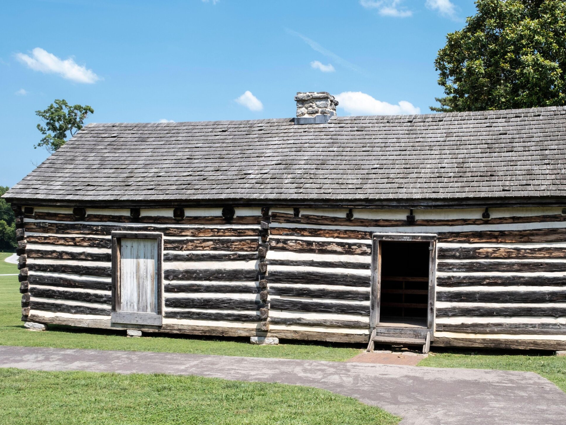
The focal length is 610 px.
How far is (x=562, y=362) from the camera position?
9.56 metres

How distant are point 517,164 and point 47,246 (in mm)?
9815

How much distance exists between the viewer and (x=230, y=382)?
25.9ft

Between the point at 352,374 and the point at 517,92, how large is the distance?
44.2 feet

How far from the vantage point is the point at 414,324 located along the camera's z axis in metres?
11.9

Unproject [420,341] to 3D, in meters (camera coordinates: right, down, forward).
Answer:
(2.45, 2.29, 10.86)

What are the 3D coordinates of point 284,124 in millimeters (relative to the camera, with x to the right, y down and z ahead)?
(27, -2078, 14583)

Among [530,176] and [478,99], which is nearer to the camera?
[530,176]

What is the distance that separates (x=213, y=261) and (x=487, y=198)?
17.5 feet

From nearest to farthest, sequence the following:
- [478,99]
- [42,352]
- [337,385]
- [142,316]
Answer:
1. [337,385]
2. [42,352]
3. [142,316]
4. [478,99]

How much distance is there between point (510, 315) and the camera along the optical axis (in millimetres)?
10662

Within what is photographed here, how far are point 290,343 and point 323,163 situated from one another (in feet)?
12.1

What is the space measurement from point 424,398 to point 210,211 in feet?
20.5

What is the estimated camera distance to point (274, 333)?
11.8 m

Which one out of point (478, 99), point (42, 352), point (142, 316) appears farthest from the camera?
point (478, 99)

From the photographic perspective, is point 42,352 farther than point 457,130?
No

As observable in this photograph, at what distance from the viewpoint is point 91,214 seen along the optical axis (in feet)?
42.8

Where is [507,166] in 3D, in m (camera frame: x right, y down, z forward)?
(4.18, -0.85, 11.24)

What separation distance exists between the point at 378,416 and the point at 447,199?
5.23 m

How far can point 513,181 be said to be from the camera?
10.7m

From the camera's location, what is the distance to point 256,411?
6613mm

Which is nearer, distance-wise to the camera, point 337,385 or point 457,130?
point 337,385

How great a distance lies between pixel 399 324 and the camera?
38.7 ft
